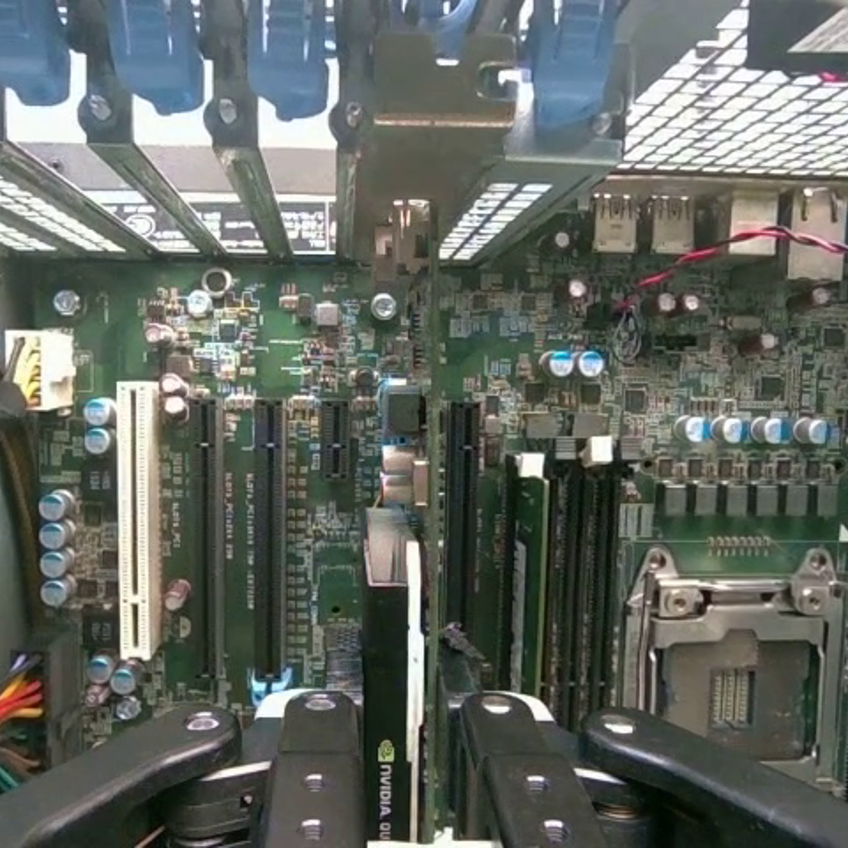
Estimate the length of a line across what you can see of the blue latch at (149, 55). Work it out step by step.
True span ≈ 1.2 cm
Opposite edges: (113, 60), (198, 50)
Span in the image = √((198 - 113)² + (60 - 50)²) = 86 px
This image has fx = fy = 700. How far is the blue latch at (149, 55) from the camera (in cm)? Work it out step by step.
Distance = focal length · true span / span in the image = 700 · 1.2 / 86 = 9.8 cm
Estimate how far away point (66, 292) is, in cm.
21.9
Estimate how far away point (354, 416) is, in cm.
22.5
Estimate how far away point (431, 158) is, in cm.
11.7
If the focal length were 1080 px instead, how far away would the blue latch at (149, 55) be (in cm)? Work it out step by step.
Distance = focal length · true span / span in the image = 1080 · 1.2 / 86 = 15.1 cm
